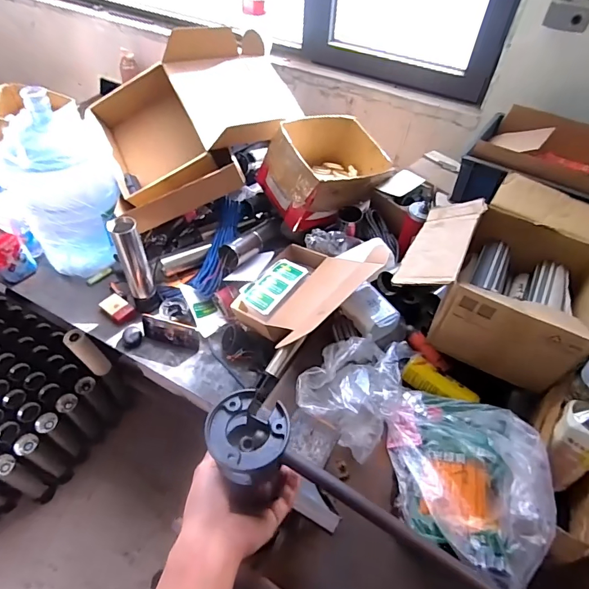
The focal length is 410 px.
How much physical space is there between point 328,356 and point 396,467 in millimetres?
251

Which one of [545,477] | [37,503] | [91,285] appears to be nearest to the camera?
[545,477]

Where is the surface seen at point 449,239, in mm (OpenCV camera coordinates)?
(339, -119, 899)

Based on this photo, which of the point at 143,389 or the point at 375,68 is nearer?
the point at 375,68

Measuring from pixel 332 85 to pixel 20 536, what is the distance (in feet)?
6.303

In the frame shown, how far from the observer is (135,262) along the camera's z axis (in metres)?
1.107

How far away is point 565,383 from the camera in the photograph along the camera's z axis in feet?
2.598

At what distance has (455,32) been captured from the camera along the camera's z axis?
4.311ft

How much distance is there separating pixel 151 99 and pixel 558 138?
3.957 ft

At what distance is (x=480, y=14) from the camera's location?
49.06 inches

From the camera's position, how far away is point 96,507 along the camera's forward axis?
1460mm

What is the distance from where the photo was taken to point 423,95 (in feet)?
4.740

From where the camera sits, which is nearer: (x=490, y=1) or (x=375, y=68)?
(x=490, y=1)

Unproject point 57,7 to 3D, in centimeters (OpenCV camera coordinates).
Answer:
(-117.1, -141.5, 205.5)

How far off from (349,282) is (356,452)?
367 millimetres

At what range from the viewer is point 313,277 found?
105.4cm

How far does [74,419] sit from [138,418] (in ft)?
0.832

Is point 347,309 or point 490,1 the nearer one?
point 347,309

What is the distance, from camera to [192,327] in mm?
1126

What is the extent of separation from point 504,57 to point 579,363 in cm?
94.6

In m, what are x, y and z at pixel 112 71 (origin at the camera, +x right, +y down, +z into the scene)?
(-0.889, -1.089, 2.029)

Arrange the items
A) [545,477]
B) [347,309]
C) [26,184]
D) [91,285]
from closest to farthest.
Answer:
[545,477], [347,309], [26,184], [91,285]

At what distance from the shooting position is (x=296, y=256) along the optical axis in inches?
45.42
